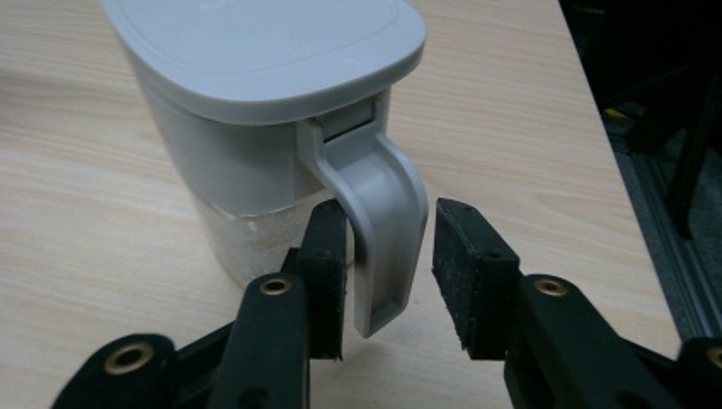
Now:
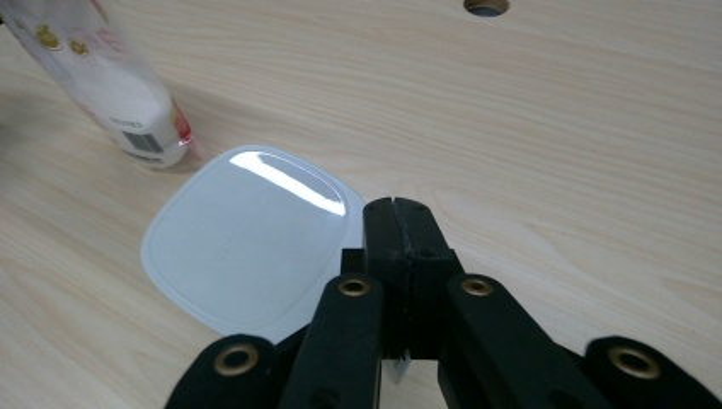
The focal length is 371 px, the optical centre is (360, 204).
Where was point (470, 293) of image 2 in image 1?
on the gripper
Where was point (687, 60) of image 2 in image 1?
[512, 23]
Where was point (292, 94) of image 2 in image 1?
[101, 61]
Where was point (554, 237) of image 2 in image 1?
[426, 172]
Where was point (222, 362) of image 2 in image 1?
on the gripper
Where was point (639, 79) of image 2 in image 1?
[478, 37]
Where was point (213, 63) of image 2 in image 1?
out of view
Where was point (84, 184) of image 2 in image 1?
out of view
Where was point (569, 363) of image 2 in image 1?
on the gripper
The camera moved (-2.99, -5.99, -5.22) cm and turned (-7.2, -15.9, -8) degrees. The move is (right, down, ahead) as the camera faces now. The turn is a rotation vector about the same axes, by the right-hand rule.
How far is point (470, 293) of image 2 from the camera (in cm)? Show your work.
Match in image 1: it moves with the camera, so can't triangulate
Depth by eye ≈ 7.1 cm
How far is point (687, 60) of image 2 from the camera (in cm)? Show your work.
Match in image 1: (512, 23)
Lens distortion: small
With the camera's turn undone = (512, 23) rotated by (7.2, 15.9, 8) degrees = (709, -45)
Shift in y = -45 - 60 = -105 px
Pixels from centre = -45 - 204 = -249 px
Depth = (focal length × move down - pixels from centre × move ahead) / shift = (371 × (-5.99) - (-249) × (-5.22)) / (-105) = (-2222.29 - 1299.78) / (-105) = -3522.07 / (-105) = 33.5 cm
